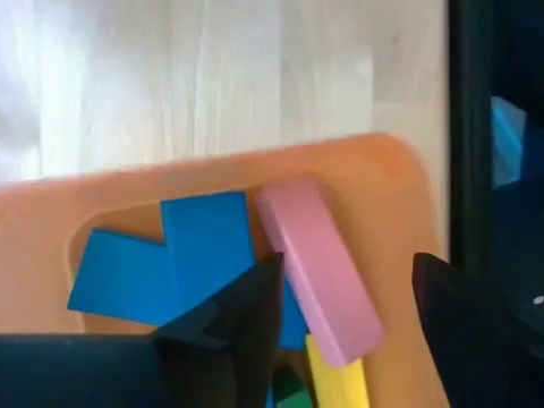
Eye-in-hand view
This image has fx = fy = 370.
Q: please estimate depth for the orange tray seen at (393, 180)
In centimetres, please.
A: 17.1
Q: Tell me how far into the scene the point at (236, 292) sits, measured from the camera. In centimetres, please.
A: 7.8
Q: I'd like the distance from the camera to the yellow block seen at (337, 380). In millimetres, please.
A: 140
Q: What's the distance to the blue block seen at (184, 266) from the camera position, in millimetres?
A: 122
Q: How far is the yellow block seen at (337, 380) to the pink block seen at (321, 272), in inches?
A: 1.8
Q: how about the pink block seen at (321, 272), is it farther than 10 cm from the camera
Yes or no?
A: Yes
